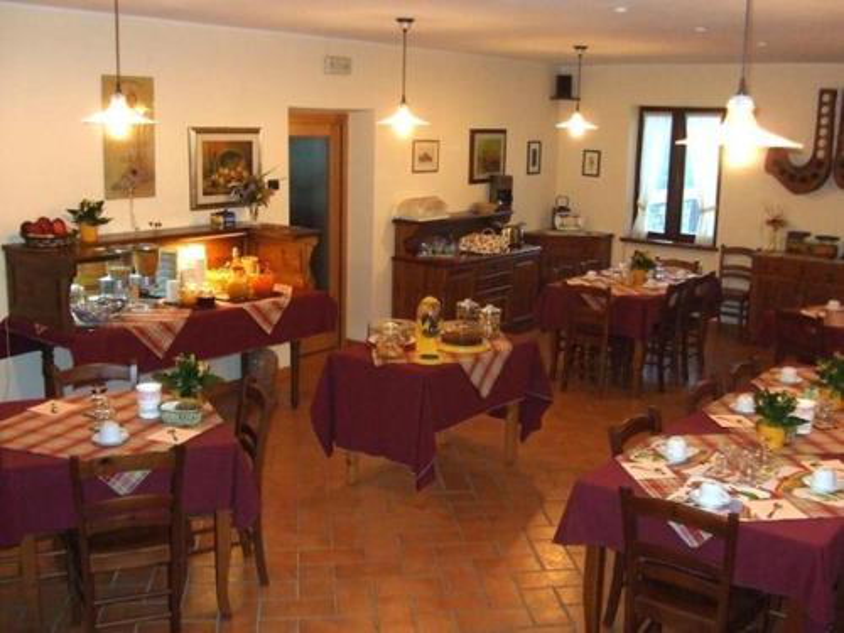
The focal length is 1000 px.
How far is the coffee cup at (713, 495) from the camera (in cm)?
386.5
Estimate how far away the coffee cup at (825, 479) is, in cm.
403.9
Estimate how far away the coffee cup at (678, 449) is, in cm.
434.0
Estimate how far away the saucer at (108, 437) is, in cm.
437.5
